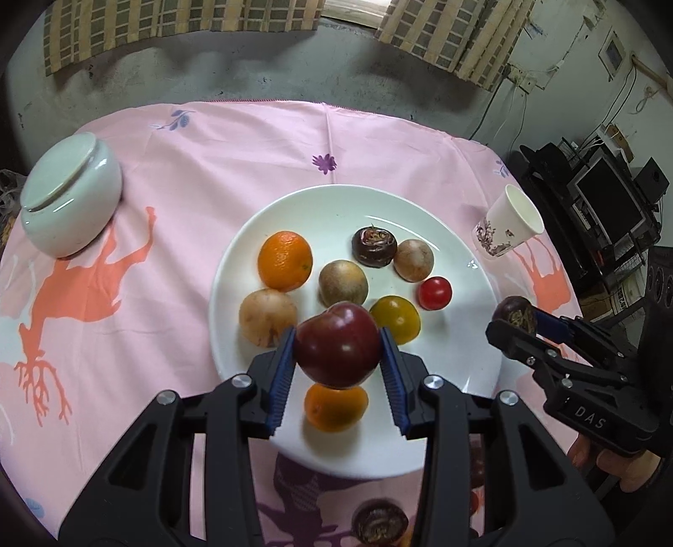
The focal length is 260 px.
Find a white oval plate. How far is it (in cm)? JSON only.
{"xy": [452, 344], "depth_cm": 22.2}
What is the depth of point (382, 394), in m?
0.19
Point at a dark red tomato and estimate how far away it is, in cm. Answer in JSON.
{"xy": [435, 291], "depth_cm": 21.8}
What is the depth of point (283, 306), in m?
0.17
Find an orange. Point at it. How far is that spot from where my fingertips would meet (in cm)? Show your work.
Where the fingertips would meet: at (336, 335), depth ≈ 13.1 cm
Orange: at (286, 259), depth ≈ 18.1 cm
Ahead = object depth - fingertip depth = 18.1 - 13.1 = 5.0 cm
Right of the fingertips ≈ -3.5 cm
Down from the fingertips ≈ -4.1 cm
Distance = √(ahead² + right² + down²) = √(5.0² + (-3.5)² + (-4.1)²) = 7.4 cm
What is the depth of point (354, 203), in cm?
25.6
